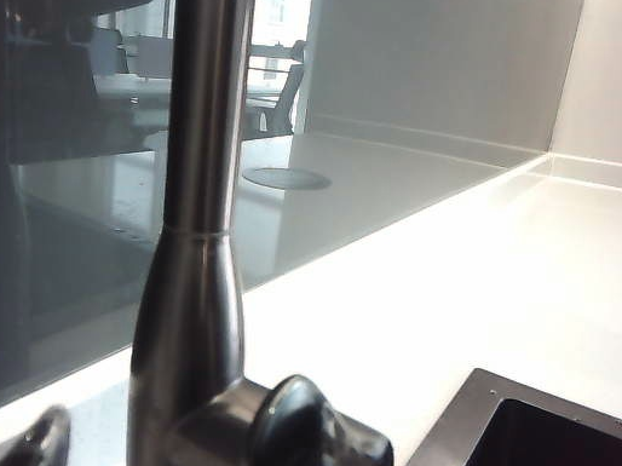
By how much should the gripper move forward to bring its tips level with the tall steel faucet? Round it. Spell it out.

five centimetres

What up/down adjustment of the end effector, in its own frame, centers it on the tall steel faucet? Round it. Spell it out.

six centimetres down

